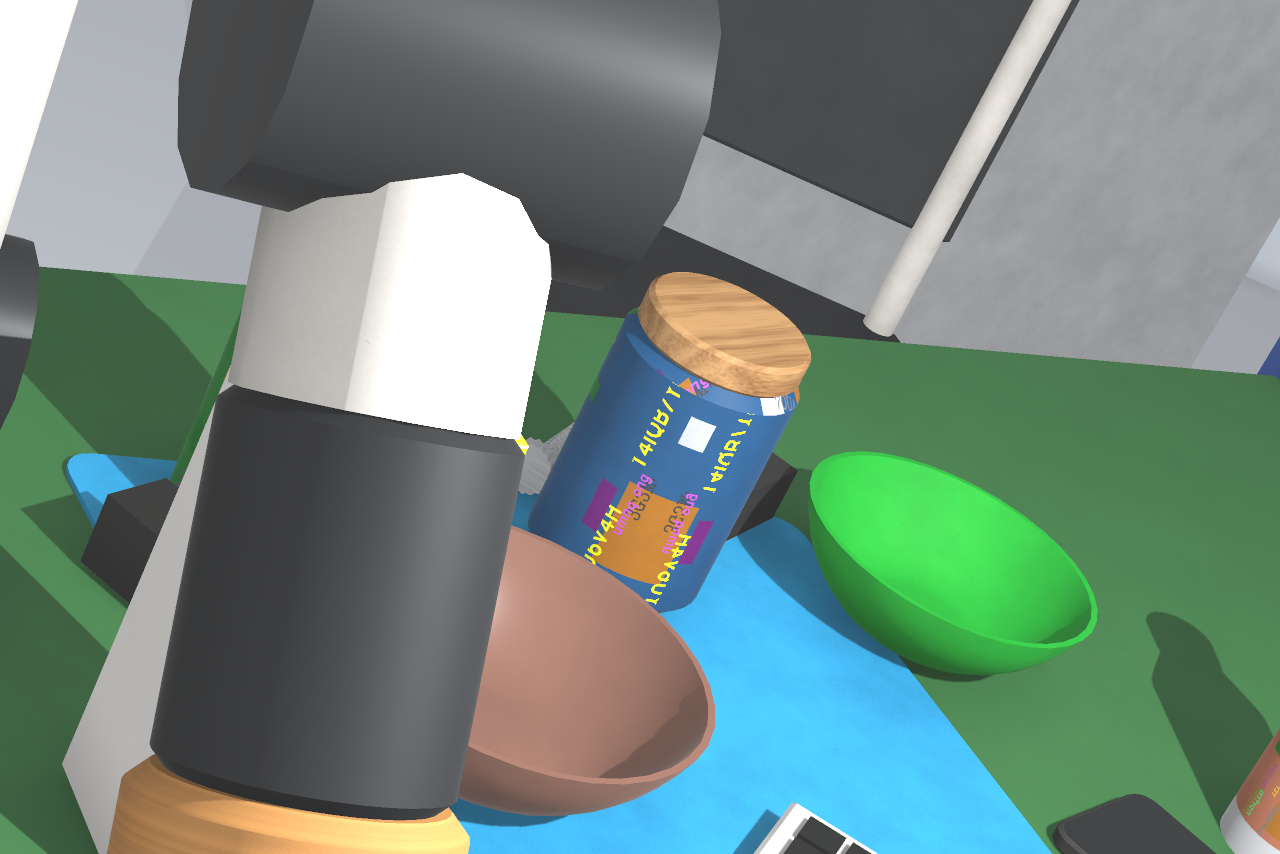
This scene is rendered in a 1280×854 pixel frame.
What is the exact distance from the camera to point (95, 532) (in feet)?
3.66

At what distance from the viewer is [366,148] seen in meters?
0.55

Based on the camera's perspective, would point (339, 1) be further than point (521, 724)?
No

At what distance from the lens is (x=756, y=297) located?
126.4cm

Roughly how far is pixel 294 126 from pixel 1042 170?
2.46 metres

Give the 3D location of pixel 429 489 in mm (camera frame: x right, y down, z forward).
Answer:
(-39, 12, 558)

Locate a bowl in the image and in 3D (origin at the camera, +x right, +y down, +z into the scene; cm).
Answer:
[943,567], at (14.2, 6.6, 139.7)

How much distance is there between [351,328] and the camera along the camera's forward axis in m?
0.56

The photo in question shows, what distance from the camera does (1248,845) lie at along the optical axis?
130.8cm

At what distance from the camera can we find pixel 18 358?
101.0cm

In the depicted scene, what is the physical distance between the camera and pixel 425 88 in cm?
54.4

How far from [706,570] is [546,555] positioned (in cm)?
11.0

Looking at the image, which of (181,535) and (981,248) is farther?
(981,248)

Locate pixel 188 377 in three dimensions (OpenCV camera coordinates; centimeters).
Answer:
(-19.3, -2.1, 127.8)

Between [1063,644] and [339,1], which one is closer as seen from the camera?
[339,1]

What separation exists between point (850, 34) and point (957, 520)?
1131mm

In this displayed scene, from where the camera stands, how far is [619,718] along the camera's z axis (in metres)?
1.15

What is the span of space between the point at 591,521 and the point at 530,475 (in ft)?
0.24
